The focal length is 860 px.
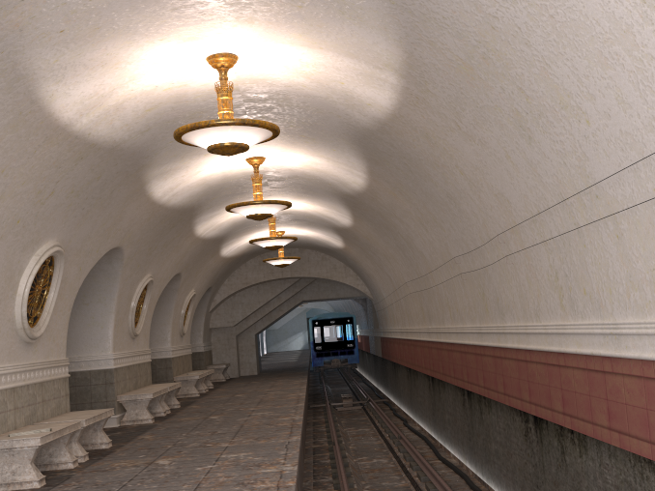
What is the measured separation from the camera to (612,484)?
22.2 feet

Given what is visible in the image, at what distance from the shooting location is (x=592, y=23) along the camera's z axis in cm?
463

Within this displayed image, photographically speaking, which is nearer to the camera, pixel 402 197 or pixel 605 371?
pixel 605 371

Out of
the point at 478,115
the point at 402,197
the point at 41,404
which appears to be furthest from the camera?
the point at 402,197

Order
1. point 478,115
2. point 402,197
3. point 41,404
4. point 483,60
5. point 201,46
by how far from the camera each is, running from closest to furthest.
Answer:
1. point 483,60
2. point 478,115
3. point 201,46
4. point 41,404
5. point 402,197

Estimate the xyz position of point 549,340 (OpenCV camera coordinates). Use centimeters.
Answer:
(206, 89, 789)

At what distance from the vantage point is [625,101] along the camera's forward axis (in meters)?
4.84

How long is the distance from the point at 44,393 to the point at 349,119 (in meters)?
5.10

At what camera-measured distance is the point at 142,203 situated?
12.7 metres

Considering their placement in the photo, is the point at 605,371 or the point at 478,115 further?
the point at 478,115

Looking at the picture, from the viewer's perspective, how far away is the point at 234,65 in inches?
337

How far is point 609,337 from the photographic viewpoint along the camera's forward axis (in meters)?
6.27

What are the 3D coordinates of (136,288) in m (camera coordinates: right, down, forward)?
(-3.48, 0.79, 15.77)

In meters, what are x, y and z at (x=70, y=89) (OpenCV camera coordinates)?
(-2.29, -1.39, 7.72)

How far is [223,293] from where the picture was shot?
2723cm

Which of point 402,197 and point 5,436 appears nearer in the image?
point 5,436

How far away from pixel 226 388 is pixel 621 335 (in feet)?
58.9

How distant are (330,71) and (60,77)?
2523 mm

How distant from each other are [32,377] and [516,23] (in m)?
7.50

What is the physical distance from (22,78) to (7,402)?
410 cm

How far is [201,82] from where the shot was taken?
8976 millimetres

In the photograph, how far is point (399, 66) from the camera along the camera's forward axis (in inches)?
293

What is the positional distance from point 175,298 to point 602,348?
15033 mm
